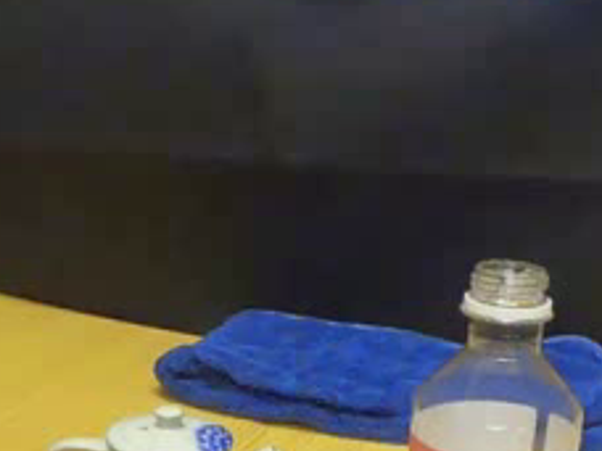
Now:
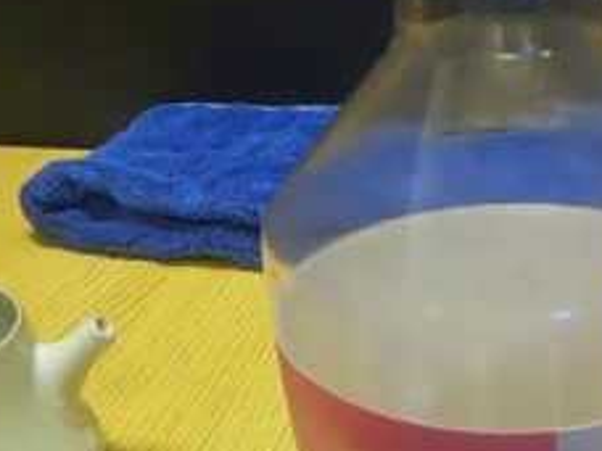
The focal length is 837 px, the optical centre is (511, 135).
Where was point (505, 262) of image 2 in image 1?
[522, 430]
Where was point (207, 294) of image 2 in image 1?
[299, 448]
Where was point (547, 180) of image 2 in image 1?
[536, 408]
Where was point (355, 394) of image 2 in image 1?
out of view
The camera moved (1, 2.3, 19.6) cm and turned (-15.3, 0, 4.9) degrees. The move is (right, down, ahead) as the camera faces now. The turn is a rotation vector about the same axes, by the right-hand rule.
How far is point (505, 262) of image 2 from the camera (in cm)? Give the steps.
Same point in image 1: (522, 430)
Lens distortion: too large to triangulate
Depth by eye ≈ 7.5 cm
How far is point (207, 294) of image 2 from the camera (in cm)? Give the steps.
Same point in image 1: (299, 448)
Lens distortion: too large to triangulate
Depth by eye ≈ 34.4 cm
